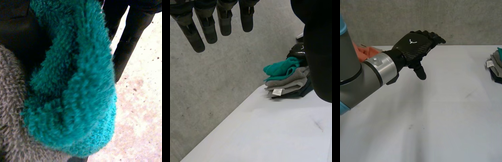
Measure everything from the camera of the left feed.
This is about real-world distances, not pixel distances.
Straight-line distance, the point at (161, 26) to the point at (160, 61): 13.0 centimeters.
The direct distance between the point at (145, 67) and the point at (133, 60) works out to 5.0 centimeters.
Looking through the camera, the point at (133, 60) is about 50.2 centimeters away.
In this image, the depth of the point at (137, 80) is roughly 50.0 centimeters.
